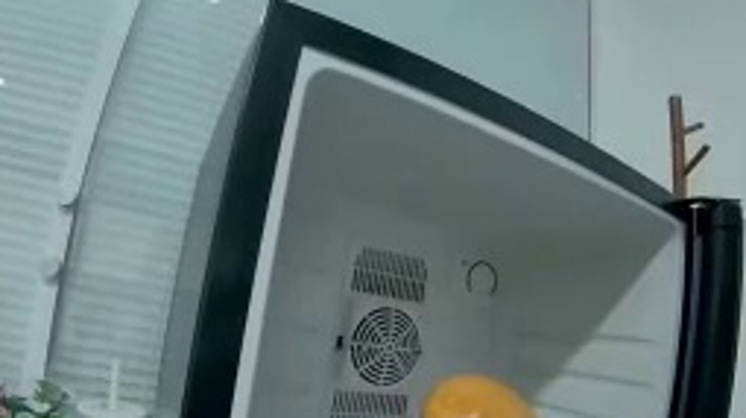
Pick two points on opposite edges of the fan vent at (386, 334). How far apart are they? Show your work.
Actual span ~ 7.9 cm
Edge pixels: (386, 308), (386, 384)
Apparent span = 384 - 308 = 76 px
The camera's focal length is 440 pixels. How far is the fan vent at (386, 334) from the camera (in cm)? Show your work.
Depth = focal length * actual span / apparent span = 440 * 7.9 / 76 = 45.7 cm
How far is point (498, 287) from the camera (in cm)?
50.8
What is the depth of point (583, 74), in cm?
103.9
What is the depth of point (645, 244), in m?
0.361
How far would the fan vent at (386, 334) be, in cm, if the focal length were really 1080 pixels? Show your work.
Depth = focal length * actual span / apparent span = 1080 * 7.9 / 76 = 112.3 cm
